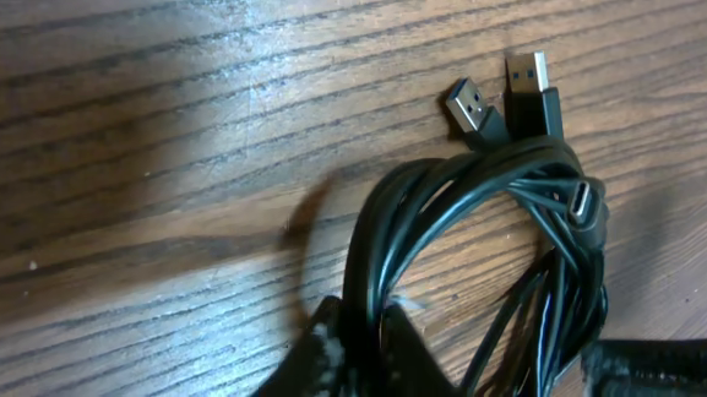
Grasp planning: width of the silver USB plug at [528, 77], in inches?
0.5 inches
